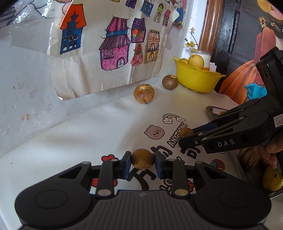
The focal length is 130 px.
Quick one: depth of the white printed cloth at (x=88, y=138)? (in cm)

19cm

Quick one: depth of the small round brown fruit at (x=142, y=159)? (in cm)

14cm

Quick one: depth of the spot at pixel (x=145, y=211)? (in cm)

5cm

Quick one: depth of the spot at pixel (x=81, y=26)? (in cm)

14cm

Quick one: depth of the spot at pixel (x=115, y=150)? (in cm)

18cm

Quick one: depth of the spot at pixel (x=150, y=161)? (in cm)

14cm

